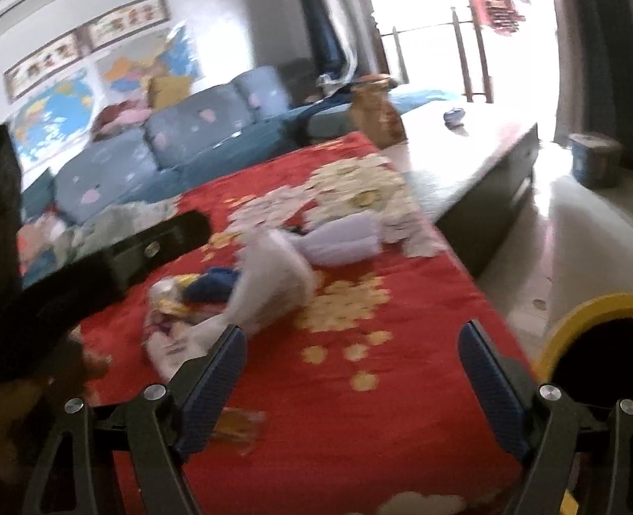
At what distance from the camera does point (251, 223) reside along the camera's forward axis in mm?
479

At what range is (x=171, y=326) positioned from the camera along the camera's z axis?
0.806 ft

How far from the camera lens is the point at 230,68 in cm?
267.2

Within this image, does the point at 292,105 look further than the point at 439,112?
Yes

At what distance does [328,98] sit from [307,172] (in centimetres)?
194.3

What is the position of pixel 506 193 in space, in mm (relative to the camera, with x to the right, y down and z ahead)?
(668, -225, 945)

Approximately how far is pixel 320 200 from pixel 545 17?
104.14 inches

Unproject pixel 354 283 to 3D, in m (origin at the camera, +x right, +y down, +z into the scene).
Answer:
(0.035, 0.025, 0.292)

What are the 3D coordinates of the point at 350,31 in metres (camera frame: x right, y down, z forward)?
(0.244, -1.960, 2.206)

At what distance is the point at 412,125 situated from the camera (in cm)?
123.7

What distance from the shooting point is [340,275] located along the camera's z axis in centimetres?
30.7

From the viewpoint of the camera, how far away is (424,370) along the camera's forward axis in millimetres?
193

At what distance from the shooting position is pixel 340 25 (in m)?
2.144

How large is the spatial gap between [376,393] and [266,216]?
13.61 inches

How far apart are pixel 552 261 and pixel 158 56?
10.912 feet

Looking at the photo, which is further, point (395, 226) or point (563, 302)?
point (563, 302)

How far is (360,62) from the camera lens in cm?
235.9

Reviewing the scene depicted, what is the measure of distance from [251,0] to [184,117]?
1.591 m

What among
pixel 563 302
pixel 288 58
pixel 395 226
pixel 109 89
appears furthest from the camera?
pixel 288 58

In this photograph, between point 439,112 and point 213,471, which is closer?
point 213,471

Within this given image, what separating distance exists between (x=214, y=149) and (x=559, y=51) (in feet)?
7.658

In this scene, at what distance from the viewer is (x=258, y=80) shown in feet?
8.627

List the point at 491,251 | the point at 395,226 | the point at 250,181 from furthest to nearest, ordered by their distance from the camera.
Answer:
the point at 491,251
the point at 250,181
the point at 395,226
